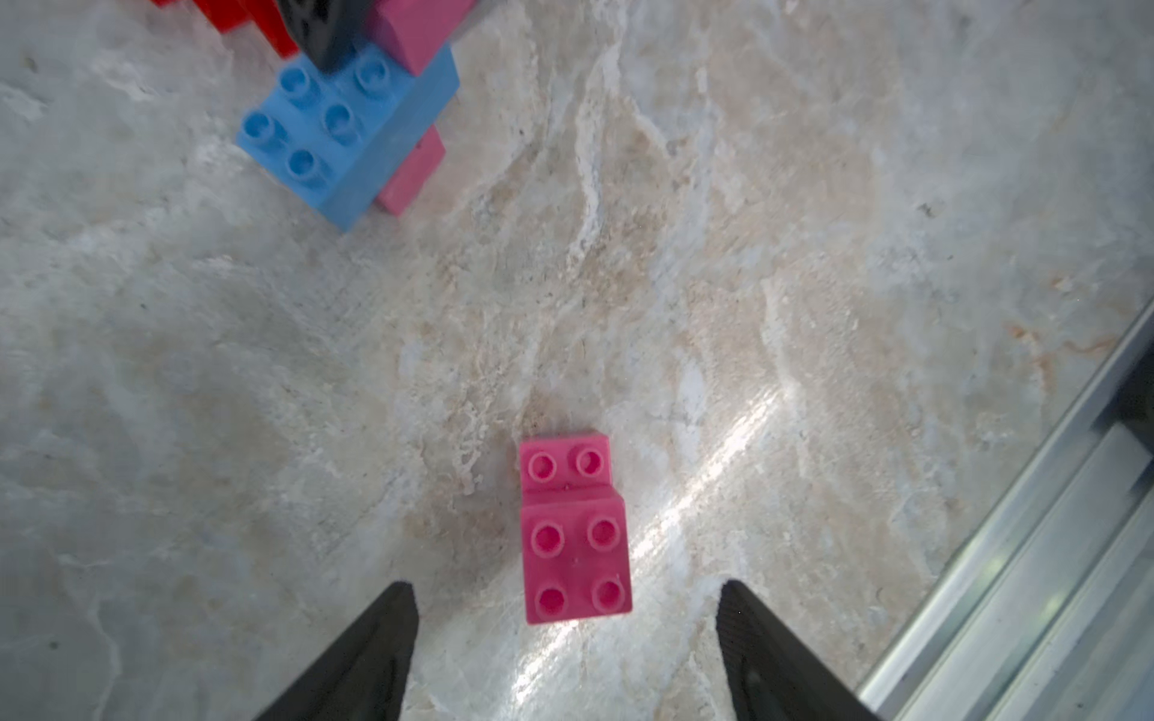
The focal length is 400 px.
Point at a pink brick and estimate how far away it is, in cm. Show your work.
Pixel: (427, 156)
Endpoints: (386, 209), (440, 138)
Size in pixels = sqrt((440 - 386)**2 + (209 - 138)**2) = 89 px
Physical size ~ 3.2 cm
Distance = focal length * physical size / size in pixels = 400 * 3.2 / 89 = 14.4 cm
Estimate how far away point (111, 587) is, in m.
0.144
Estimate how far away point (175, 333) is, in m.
0.151
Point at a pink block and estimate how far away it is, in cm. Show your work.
Pixel: (574, 539)
Endpoints: (521, 532), (626, 525)
Size in pixels = sqrt((626 - 521)**2 + (532 - 525)**2) = 105 px
Physical size ~ 3.0 cm
Distance = focal length * physical size / size in pixels = 400 * 3.0 / 105 = 11.4 cm
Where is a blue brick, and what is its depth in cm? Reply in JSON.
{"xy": [334, 131], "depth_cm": 11.7}
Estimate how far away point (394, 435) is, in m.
0.154
